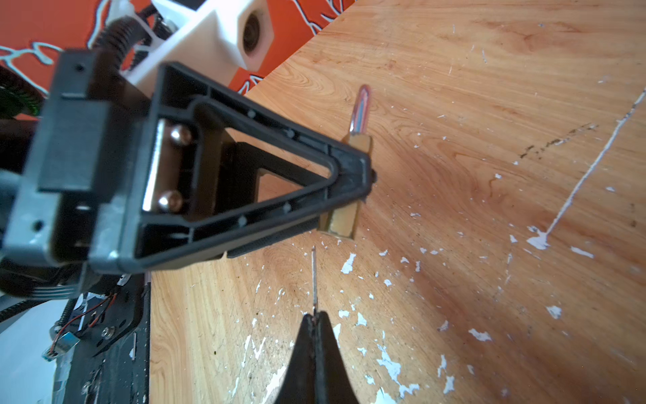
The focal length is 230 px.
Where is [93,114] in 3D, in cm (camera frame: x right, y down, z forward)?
(-6.5, -2.2, 6.7)

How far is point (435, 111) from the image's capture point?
0.27m

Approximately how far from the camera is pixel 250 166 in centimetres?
13.3

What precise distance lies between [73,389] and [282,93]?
1.645 feet

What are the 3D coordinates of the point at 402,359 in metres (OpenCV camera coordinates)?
(0.061, 0.108, 0.158)

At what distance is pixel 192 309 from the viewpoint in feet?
0.85

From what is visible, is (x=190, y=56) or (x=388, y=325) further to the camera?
(x=388, y=325)

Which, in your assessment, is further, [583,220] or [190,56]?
[583,220]

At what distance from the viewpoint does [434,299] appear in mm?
169

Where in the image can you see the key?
[314, 279]

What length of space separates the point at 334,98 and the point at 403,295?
298mm

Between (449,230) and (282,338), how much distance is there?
0.556 ft

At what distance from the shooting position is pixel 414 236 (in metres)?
0.20

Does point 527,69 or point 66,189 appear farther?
point 527,69

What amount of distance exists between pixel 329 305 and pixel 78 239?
0.17 meters

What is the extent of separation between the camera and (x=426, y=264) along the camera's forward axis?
184 mm

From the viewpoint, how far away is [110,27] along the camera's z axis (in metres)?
0.10

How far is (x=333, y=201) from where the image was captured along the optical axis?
0.08m
